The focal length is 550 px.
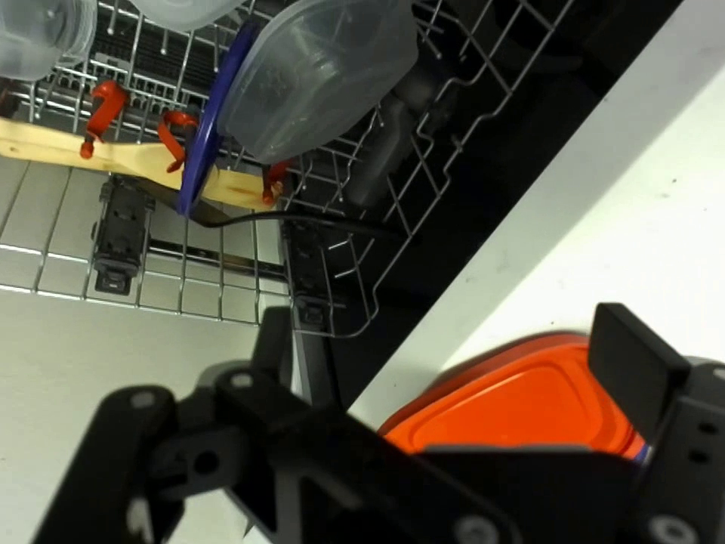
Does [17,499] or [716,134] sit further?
[17,499]

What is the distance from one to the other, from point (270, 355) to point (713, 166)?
0.207 meters

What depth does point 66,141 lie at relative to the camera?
0.542 meters

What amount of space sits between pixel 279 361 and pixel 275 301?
0.531m

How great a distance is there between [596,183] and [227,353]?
53.5cm

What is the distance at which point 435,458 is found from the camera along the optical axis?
9.5cm

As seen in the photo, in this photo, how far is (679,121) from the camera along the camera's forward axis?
219 millimetres

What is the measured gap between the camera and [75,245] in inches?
23.19

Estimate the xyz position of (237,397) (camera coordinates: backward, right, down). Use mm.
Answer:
(-109, -25, 25)

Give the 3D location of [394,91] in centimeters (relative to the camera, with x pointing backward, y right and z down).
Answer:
(-58.7, 3.3, -19.0)

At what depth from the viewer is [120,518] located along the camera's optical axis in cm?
7.8

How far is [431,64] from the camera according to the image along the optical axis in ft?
1.717

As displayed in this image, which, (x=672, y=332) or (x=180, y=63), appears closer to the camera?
(x=672, y=332)

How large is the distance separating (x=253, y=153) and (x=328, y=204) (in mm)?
209

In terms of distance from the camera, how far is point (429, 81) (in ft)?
1.751

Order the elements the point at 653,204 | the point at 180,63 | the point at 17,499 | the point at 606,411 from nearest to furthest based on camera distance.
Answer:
the point at 653,204
the point at 606,411
the point at 17,499
the point at 180,63

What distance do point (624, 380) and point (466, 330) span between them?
0.523 ft

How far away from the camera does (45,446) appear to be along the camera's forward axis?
1.739ft

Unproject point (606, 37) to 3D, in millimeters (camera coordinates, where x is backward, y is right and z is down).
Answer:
(-395, 170, -164)

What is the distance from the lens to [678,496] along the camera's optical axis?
78mm

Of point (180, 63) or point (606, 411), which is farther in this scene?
point (180, 63)

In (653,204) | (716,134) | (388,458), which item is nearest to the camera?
(388,458)

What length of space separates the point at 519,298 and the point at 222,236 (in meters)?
0.429
